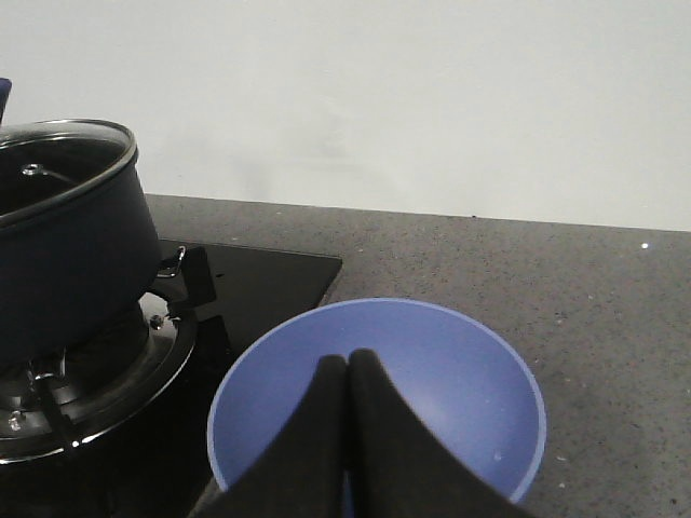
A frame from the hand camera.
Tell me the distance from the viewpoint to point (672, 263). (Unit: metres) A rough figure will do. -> ~0.43 metres
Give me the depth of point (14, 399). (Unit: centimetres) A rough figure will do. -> ~32 centimetres
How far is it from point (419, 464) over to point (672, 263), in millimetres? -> ~435 millimetres
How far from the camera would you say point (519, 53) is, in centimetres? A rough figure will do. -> ~43 centimetres
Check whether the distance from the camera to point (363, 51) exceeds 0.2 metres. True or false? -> true
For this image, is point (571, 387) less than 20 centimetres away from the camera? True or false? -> false
